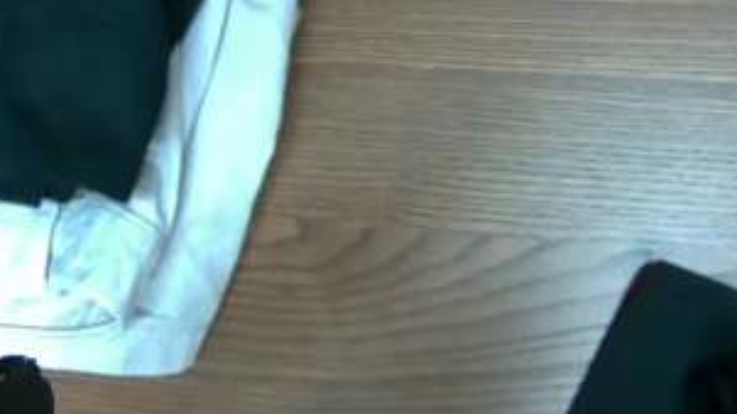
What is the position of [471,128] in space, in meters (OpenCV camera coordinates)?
(0.057, -0.043, 0.431)

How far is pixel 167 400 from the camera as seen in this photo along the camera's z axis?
446 millimetres

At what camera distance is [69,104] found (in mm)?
304

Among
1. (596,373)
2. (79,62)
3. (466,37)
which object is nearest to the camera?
(79,62)

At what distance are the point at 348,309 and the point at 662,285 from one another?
6.45 inches

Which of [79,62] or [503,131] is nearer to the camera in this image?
[79,62]

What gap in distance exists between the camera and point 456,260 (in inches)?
16.79

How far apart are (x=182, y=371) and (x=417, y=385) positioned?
120mm

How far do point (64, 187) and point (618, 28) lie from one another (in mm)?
290

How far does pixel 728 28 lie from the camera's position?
0.412 m

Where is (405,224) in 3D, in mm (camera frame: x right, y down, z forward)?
(21, 9, 433)

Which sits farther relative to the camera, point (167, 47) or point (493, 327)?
point (493, 327)

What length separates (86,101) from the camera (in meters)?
0.305

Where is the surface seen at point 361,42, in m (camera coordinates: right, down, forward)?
(-0.004, -0.093, 0.445)

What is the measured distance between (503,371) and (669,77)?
0.590ft

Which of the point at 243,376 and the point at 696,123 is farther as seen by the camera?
the point at 243,376

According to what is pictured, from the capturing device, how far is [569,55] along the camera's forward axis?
1.395 feet

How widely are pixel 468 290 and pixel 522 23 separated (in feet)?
0.489

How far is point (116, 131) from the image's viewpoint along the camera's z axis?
31.0 centimetres

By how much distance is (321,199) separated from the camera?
44.1 centimetres

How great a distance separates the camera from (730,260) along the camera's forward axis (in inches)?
15.86

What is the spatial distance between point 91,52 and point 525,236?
0.233 m

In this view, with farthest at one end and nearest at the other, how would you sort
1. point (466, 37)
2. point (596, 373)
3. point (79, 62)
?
point (466, 37) > point (596, 373) > point (79, 62)
